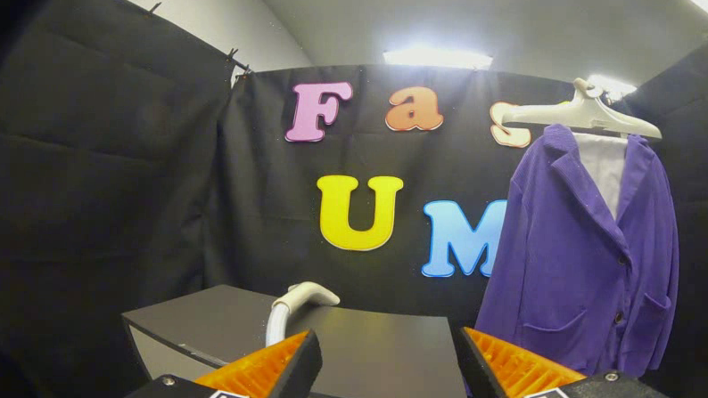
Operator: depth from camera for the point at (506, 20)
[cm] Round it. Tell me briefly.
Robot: Its depth is about 179 cm.
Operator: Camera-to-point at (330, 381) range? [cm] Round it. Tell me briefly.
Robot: Roughly 31 cm from the viewpoint.
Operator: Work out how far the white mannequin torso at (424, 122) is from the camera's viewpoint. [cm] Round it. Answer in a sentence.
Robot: I'd need a view that shows the white mannequin torso, and this one doesn't.
